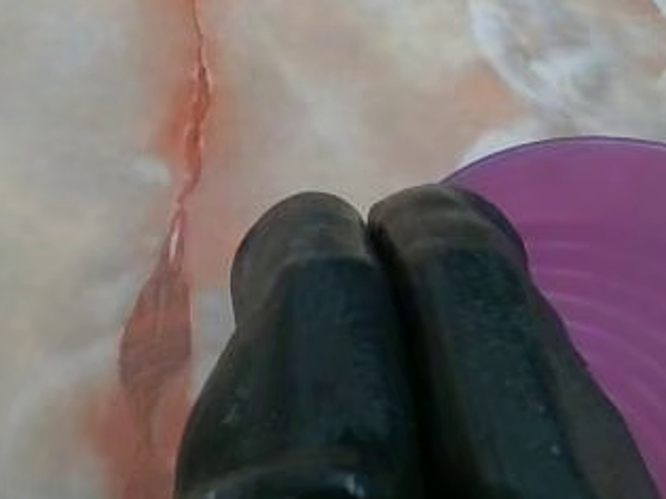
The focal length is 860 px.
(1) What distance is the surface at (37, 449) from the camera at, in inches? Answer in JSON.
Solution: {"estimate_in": 6.3}
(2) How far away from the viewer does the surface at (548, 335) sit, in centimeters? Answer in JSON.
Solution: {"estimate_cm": 7.6}
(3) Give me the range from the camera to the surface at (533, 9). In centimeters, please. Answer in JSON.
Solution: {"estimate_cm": 26.9}
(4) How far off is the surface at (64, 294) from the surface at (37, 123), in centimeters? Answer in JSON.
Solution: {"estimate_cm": 5.3}
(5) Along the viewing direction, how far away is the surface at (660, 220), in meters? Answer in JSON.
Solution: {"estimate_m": 0.146}
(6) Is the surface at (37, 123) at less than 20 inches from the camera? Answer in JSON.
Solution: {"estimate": true}
